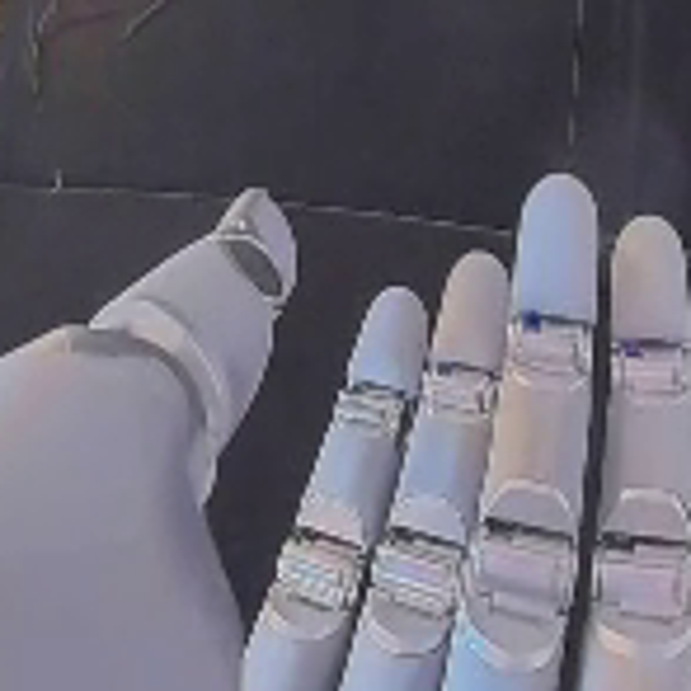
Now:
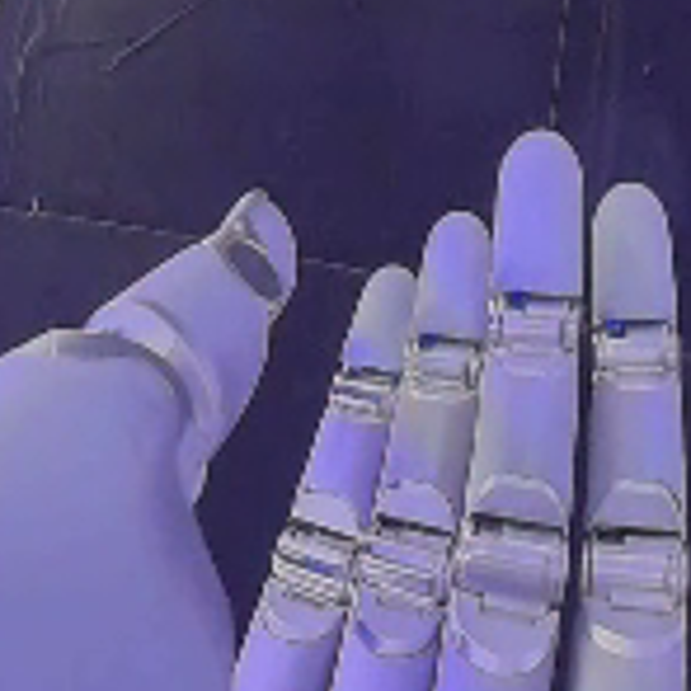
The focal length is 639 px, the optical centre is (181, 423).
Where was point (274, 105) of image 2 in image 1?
[293, 56]
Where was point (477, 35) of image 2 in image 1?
out of view
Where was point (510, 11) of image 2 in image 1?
out of view
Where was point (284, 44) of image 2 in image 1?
out of view
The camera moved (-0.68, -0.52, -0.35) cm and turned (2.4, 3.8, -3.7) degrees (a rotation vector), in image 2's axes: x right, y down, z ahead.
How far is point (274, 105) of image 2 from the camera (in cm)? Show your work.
Match in image 1: (293, 56)
Lens distortion: too large to triangulate
Depth by eye ≈ 80.3 cm
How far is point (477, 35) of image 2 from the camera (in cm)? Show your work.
Match in image 1: out of view, so can't triangulate
Depth by eye ≈ 71.7 cm
